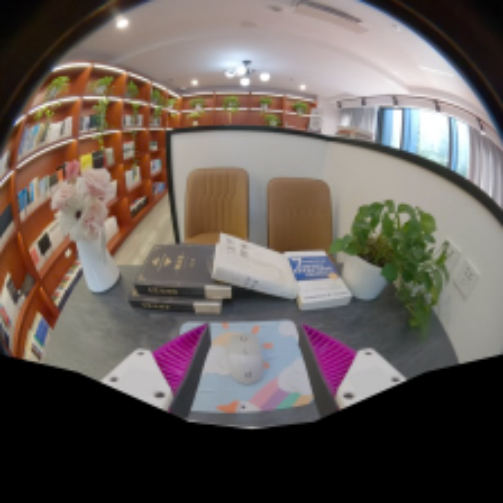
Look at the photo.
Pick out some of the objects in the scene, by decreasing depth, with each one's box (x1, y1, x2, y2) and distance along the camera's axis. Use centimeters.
- green potted plant: [265, 115, 281, 126], 369.8 cm
- green potted plant: [258, 97, 272, 112], 348.6 cm
- green potted plant: [292, 101, 308, 115], 348.4 cm
- brown chair: [184, 168, 249, 245], 124.1 cm
- brown chair: [267, 177, 332, 252], 105.7 cm
- white book: [285, 252, 353, 310], 48.4 cm
- black book: [135, 245, 231, 301], 44.6 cm
- white book: [211, 234, 299, 299], 44.5 cm
- white flower vase: [341, 256, 388, 301], 43.6 cm
- white flower vase: [76, 231, 119, 292], 42.0 cm
- black book: [128, 287, 222, 314], 41.3 cm
- green potted plant: [330, 200, 449, 332], 40.3 cm
- white computer mouse: [227, 332, 263, 384], 32.2 cm
- colorful mouse pad: [191, 321, 314, 413], 29.5 cm

